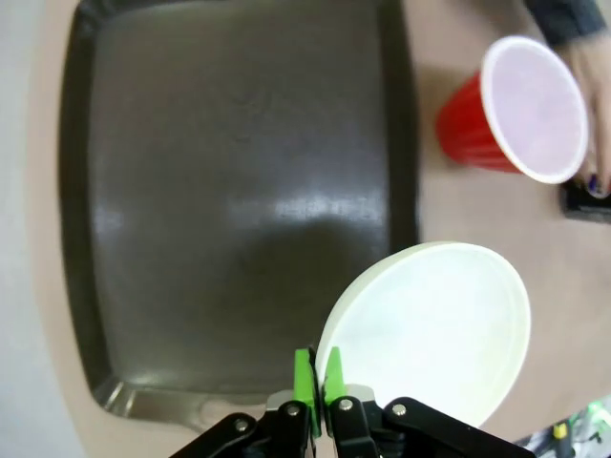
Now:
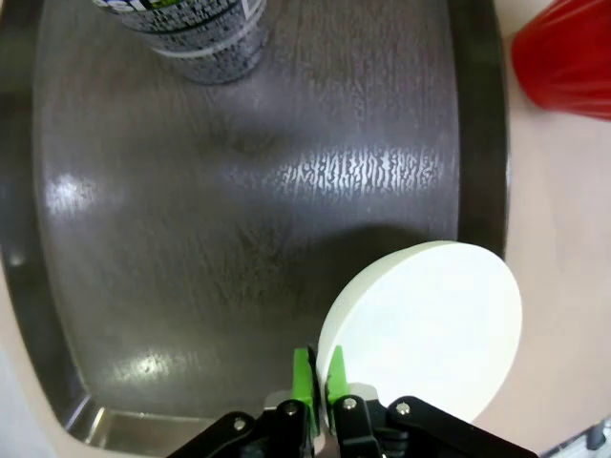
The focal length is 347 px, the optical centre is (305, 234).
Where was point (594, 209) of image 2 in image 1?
[514, 238]
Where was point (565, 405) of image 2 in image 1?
[508, 404]
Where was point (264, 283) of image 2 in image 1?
[253, 289]
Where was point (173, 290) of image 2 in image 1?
[190, 293]
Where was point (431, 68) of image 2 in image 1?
[371, 142]
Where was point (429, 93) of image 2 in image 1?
[368, 161]
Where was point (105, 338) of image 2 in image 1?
[136, 328]
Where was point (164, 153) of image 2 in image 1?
[189, 199]
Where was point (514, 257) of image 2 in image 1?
hidden
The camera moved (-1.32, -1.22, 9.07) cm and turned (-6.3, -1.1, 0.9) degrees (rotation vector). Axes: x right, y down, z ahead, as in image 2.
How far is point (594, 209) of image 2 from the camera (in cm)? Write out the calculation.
Match in image 1: (514, 238)
Lens distortion: too large to triangulate
Depth by eye ≈ 20.0 cm
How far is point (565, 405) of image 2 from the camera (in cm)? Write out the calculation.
Match in image 1: (508, 404)
Lens distortion: too large to triangulate
Depth by eye ≈ 24.4 cm
